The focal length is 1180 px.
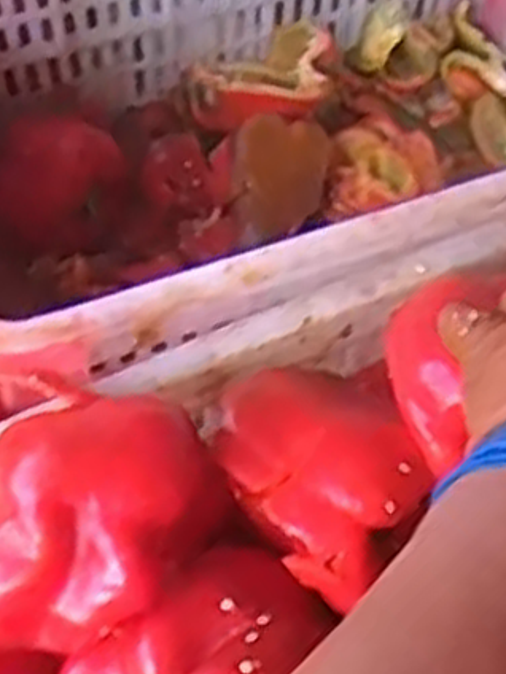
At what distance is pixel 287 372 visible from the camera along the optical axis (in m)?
0.55

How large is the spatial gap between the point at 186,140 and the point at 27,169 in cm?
11.5

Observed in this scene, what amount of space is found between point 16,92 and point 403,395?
0.48m

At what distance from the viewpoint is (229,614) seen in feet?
1.51

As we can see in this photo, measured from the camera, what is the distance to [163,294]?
53.8 centimetres

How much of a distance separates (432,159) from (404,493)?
42.1 cm

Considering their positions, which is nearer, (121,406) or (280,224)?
(121,406)

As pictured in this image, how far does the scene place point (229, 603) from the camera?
0.46 metres

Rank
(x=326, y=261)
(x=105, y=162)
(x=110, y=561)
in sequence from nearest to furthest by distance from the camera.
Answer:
(x=110, y=561) < (x=326, y=261) < (x=105, y=162)

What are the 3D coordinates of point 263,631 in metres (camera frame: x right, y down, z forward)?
(0.004, 0.113, 0.452)

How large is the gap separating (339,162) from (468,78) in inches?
6.32

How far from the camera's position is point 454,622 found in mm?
295

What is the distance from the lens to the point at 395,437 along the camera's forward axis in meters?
0.49

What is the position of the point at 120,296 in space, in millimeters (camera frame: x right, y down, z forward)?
(-60, -18, 535)

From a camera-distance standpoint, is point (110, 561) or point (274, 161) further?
point (274, 161)

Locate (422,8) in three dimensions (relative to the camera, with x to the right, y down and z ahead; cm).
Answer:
(14.0, -27.0, 96.3)

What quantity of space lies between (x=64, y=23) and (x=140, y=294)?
1.206ft

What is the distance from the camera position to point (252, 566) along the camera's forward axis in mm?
483

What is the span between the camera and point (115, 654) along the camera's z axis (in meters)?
0.46

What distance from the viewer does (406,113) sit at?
3.046 ft

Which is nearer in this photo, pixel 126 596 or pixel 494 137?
pixel 126 596

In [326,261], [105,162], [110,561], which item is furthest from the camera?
[105,162]
